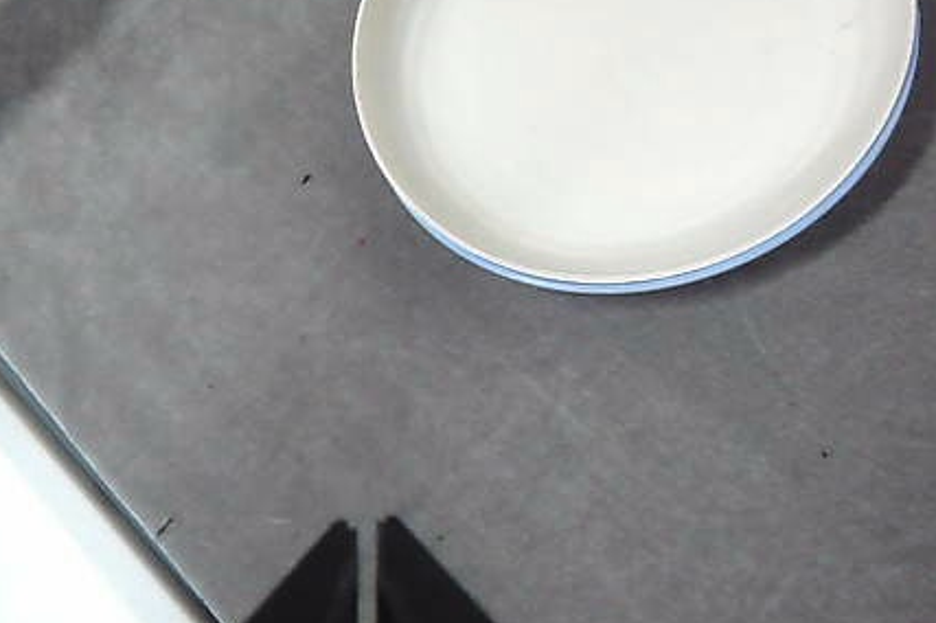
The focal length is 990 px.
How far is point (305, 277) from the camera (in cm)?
41.5
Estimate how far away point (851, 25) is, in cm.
35.6
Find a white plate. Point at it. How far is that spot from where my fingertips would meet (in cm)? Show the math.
Where the fingertips would meet: pixel (369, 552), depth ≈ 12.3 cm
White plate: pixel (638, 23), depth ≈ 39.4 cm
Ahead = object depth - fingertip depth = 39.4 - 12.3 = 27.1 cm
Right of the fingertips ≈ 10.9 cm
Down from the fingertips ≈ -14.6 cm
Straight-line distance = √(ahead² + right² + down²) = √(27.1² + 10.9² + (-14.6)²) = 32.7 cm
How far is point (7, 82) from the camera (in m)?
0.52
